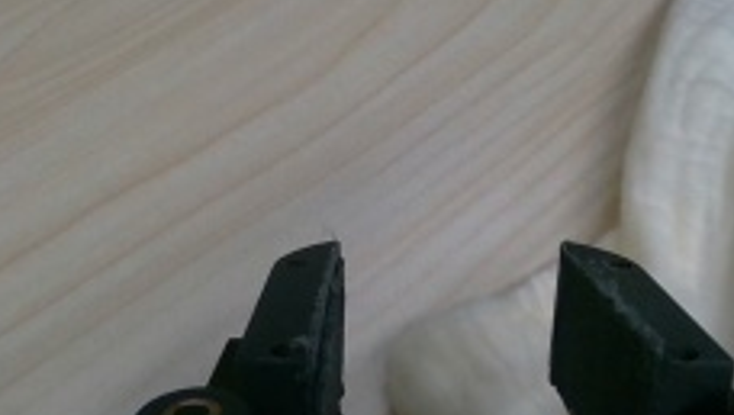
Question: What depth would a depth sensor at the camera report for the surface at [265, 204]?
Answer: 6.4 inches

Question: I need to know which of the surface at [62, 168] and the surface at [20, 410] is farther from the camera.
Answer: the surface at [62, 168]

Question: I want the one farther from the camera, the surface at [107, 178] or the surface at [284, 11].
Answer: the surface at [284, 11]

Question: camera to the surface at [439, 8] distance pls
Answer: 7.9 inches

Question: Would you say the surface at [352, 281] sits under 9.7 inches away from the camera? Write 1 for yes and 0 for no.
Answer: 1

